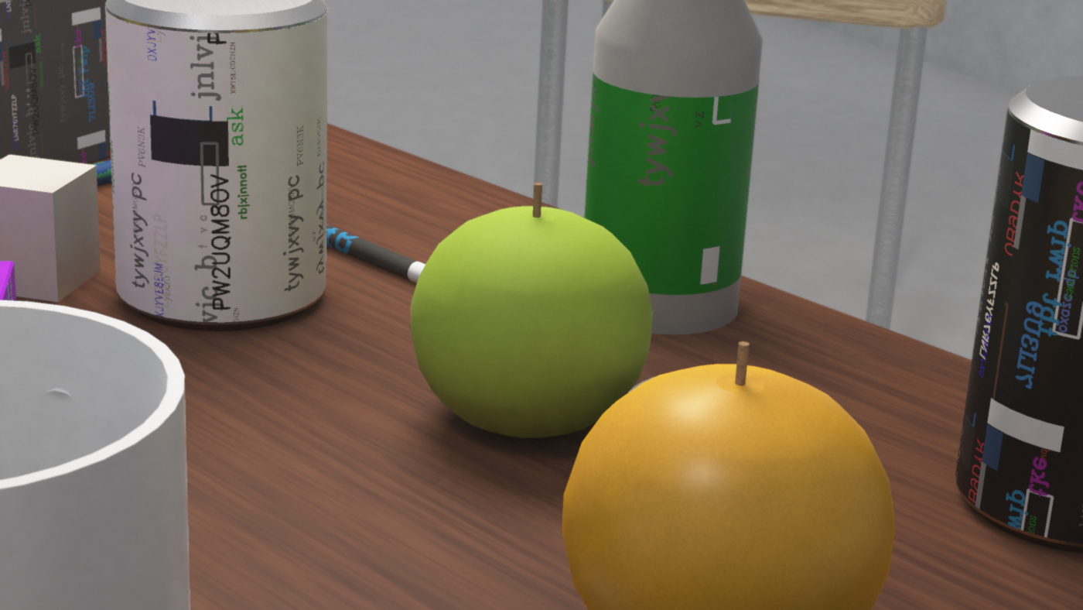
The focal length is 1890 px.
Prompt: what is distance between the block seen at 49,224 and the can seen at 218,159
Give it in cm.
Response: about 7.6 centimetres

Prompt: From this vantage point, how far off is the block seen at 49,224 in cm?
Response: about 65.4 centimetres

Prompt: What's the camera depth reading for pixel 45,370 in cm?
Response: about 38.0 centimetres

Prompt: In terms of depth, which comes first from the camera: the can seen at 218,159 or pixel 788,47?
Response: the can seen at 218,159

Prompt: Tell me how far into the scene pixel 552,167 sits, measured from the camera. Give it in cm.
Response: about 208.4 centimetres

